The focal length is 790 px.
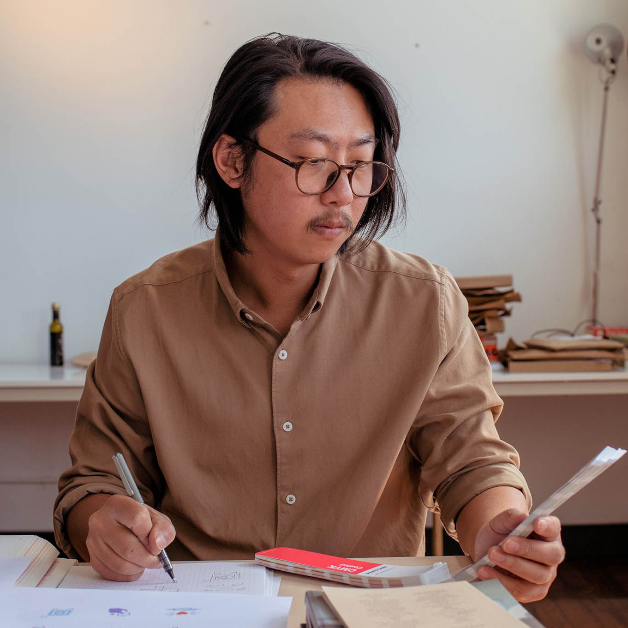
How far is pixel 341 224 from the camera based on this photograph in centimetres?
124

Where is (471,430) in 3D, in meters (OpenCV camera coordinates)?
(0.25, 0.18, 1.26)

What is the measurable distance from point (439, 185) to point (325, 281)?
180 cm

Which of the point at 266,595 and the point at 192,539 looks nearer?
the point at 266,595

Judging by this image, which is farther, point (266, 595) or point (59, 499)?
point (59, 499)

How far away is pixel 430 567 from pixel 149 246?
7.23 ft

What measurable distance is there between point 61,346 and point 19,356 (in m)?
0.21

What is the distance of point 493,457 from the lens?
1.21 meters

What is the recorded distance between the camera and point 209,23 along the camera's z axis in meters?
2.92

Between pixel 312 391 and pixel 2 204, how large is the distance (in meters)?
2.12

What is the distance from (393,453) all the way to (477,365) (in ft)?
0.71

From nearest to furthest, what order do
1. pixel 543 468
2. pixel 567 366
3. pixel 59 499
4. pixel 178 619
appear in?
pixel 178 619, pixel 59 499, pixel 567 366, pixel 543 468

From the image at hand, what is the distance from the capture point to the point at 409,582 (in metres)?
0.93

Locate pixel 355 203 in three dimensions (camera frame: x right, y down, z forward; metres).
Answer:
(0.07, -0.18, 1.27)

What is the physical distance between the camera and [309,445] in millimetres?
1248

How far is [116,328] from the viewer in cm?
131

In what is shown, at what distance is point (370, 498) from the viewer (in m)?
1.25

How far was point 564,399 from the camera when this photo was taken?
3.05 metres

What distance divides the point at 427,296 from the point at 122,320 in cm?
51

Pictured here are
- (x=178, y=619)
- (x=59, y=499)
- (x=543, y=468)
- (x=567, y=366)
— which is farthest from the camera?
(x=543, y=468)

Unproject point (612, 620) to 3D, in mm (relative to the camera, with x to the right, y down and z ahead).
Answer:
(896, 919, 2452)

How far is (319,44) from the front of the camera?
1327 mm

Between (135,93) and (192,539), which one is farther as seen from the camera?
(135,93)
